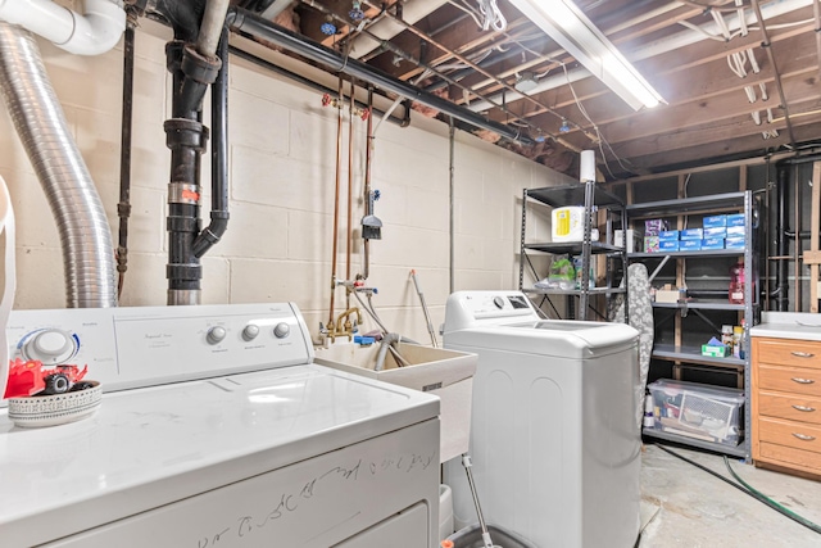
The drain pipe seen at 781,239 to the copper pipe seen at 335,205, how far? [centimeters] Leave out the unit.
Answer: 307.9
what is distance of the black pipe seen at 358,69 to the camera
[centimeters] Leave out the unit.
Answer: 209.1
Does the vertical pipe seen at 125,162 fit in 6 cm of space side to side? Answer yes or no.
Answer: Yes.
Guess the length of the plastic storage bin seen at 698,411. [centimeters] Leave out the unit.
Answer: 61.8
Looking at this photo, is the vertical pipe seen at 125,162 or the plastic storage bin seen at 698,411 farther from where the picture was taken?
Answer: plastic storage bin
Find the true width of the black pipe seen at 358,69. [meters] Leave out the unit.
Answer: 0.063
